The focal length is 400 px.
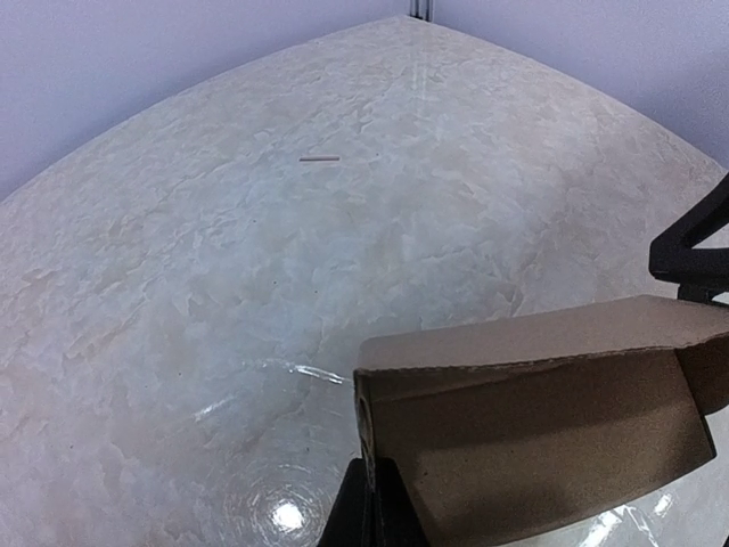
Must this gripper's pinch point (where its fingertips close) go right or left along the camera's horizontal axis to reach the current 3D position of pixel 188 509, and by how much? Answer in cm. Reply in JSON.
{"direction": "left", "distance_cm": 9.5}

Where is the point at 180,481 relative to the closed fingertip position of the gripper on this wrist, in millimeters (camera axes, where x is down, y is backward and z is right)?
(62, -90, -102)

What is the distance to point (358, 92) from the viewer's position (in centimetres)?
42.3

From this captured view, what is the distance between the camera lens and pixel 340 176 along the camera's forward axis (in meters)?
0.330

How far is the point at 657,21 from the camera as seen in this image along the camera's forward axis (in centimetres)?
35.7

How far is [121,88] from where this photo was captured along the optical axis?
0.421 m

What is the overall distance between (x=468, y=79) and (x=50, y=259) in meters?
0.495

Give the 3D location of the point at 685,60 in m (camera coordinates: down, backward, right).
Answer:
(-0.282, -0.360, 0.423)

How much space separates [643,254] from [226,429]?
319mm

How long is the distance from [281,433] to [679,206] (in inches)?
15.26

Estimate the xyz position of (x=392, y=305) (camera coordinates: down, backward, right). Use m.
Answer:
(0.020, -0.249, 0.017)

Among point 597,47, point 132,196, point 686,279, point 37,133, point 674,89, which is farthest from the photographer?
point 597,47

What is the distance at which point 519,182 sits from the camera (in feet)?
1.040

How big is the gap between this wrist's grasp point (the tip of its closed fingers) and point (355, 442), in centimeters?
11.0

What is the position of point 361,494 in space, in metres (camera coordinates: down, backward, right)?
(0.046, -0.075, -0.001)

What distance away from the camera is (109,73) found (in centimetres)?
39.7

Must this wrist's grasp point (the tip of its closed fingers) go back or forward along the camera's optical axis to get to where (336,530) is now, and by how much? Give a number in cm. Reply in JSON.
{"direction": "back", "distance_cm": 3.1}

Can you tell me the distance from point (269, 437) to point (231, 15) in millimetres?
533

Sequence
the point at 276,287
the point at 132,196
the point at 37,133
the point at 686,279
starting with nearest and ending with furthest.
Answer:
the point at 686,279
the point at 276,287
the point at 132,196
the point at 37,133

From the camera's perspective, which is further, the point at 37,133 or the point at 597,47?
the point at 597,47

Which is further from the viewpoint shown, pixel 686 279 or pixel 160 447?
pixel 160 447

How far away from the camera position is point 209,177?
340 millimetres

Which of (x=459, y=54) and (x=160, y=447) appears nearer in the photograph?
(x=160, y=447)

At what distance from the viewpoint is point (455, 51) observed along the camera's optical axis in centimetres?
50.0

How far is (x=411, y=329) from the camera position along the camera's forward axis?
0.238m

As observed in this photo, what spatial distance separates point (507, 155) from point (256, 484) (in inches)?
12.85

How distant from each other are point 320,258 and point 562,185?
0.708 ft
